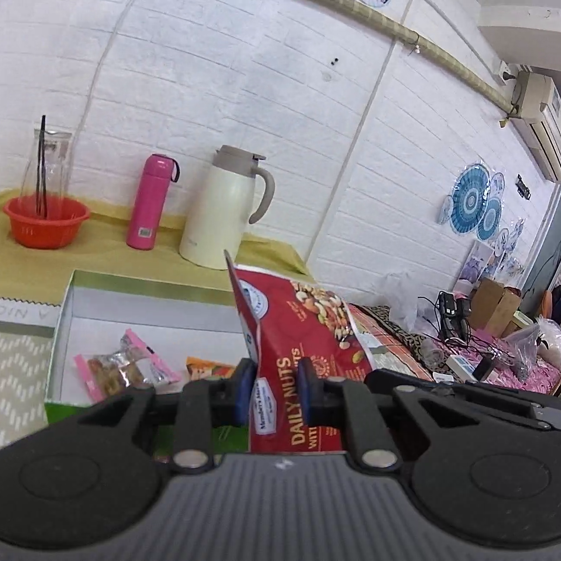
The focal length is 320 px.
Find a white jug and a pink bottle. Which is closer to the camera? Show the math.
White jug: at (217, 221), depth ≈ 64.9 cm
Pink bottle: at (158, 172), depth ≈ 58.3 cm
Comparison: 58.3 < 64.9
Answer: pink bottle
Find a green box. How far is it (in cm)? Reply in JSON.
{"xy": [181, 320], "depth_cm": 42.1}
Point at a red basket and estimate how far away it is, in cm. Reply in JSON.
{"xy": [33, 232], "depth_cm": 42.4}
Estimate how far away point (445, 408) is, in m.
0.080
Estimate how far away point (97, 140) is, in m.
0.547
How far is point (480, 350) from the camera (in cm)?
109.3
